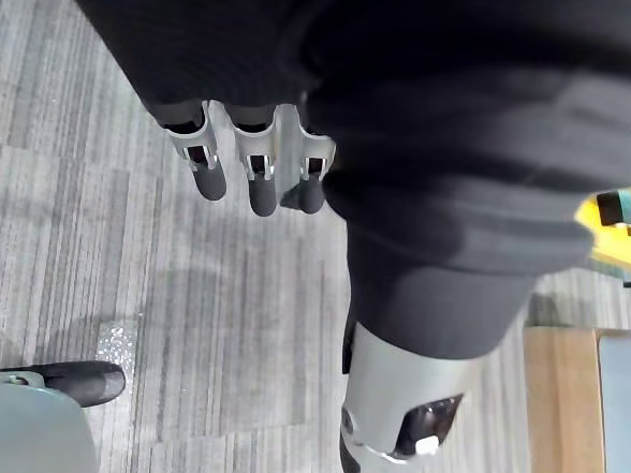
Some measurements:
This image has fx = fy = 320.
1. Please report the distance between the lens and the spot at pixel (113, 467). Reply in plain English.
The camera is 19.8 inches from the spot at pixel (113, 467).
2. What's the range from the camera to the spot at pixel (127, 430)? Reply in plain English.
The spot at pixel (127, 430) sits about 20.4 inches away.
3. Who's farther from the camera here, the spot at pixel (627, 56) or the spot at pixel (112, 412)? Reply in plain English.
I think the spot at pixel (112, 412).
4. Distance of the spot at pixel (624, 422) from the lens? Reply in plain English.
Its depth is about 33.3 inches.
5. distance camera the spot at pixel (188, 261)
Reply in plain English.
23.5 inches.
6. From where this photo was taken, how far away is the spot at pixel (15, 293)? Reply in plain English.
Close to 19.3 inches.
